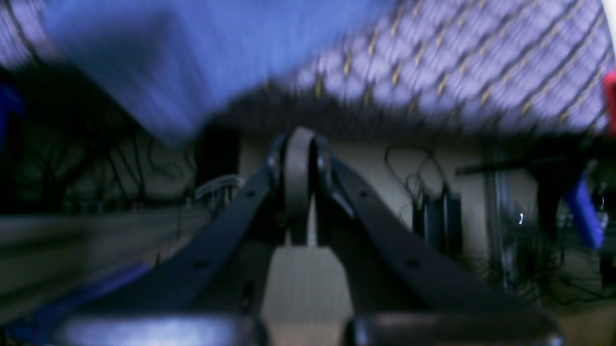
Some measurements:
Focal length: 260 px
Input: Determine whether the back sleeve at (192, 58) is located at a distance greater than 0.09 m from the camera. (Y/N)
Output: Y
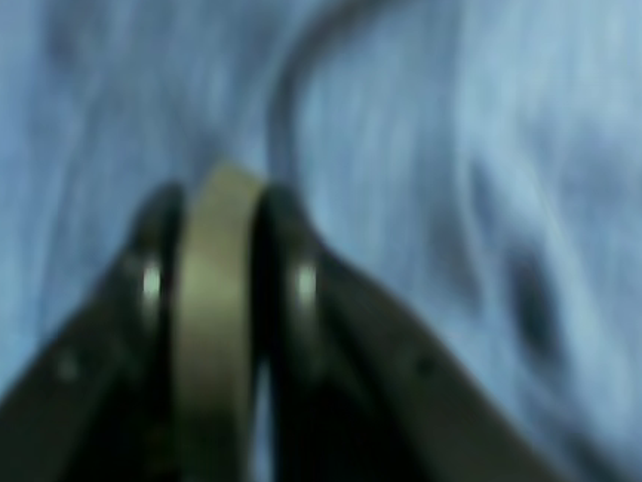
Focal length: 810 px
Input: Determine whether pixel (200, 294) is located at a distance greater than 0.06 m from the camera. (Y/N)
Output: Y
